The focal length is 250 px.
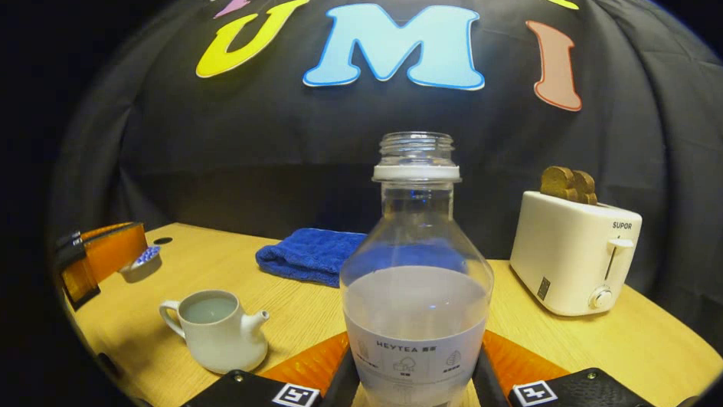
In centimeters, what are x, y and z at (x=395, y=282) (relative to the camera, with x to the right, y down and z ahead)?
(1.1, 3.1, 7.9)

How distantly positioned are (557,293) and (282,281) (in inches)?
14.56

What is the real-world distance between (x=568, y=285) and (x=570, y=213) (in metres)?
0.097

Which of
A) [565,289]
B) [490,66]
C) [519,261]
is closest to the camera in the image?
[565,289]

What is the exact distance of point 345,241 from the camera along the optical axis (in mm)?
422

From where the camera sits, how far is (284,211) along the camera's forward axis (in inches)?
19.15

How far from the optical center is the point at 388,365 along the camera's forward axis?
77 mm

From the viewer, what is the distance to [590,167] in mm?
357

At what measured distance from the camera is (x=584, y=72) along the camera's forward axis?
0.321 m

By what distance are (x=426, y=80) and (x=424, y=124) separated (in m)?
0.102

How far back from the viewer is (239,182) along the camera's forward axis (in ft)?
1.603

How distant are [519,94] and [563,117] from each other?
0.396 feet

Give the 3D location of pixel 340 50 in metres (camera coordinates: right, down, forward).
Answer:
(-0.064, -0.352, 0.404)

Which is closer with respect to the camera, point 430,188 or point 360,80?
point 430,188

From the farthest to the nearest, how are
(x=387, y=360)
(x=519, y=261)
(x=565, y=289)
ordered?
1. (x=519, y=261)
2. (x=565, y=289)
3. (x=387, y=360)

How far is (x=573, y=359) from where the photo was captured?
11.8 cm

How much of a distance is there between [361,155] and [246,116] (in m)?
0.280

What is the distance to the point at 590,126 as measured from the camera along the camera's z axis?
1.130 ft

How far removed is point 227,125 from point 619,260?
73.3 cm

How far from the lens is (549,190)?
282 millimetres

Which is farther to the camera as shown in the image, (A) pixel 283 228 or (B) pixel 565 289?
(A) pixel 283 228

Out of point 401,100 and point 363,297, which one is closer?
point 363,297

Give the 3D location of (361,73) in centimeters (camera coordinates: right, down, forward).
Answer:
(-1.4, -28.2, 40.6)
